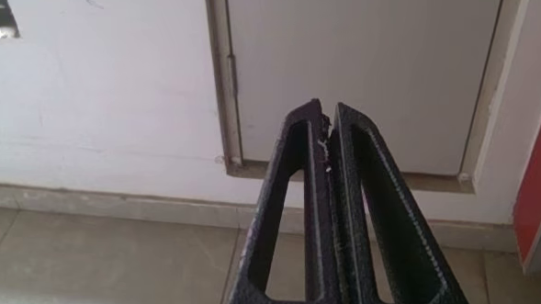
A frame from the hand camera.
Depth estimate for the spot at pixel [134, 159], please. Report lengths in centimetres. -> Approx. 142.5 centimetres.
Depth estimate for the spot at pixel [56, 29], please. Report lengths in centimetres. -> Approx. 119.7 centimetres.
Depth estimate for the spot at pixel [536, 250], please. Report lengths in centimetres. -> Approx. 116.2 centimetres.
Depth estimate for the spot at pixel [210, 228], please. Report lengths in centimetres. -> Approx. 152.2 centimetres.
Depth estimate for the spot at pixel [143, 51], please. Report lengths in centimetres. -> Approx. 120.3 centimetres.
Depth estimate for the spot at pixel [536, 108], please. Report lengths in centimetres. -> Approx. 116.2 centimetres.
